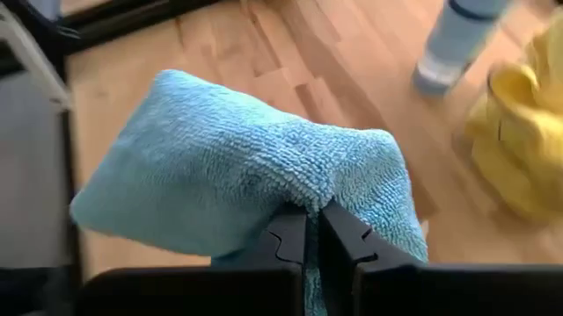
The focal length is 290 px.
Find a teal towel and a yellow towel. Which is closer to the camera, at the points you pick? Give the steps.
Teal towel: at (214, 157), depth ≈ 10.5 cm
Yellow towel: at (515, 121), depth ≈ 24.1 cm
Comparison: 10.5 < 24.1
Closer to the camera: teal towel
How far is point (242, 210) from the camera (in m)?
0.10
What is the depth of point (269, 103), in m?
0.40
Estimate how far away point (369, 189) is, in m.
0.11
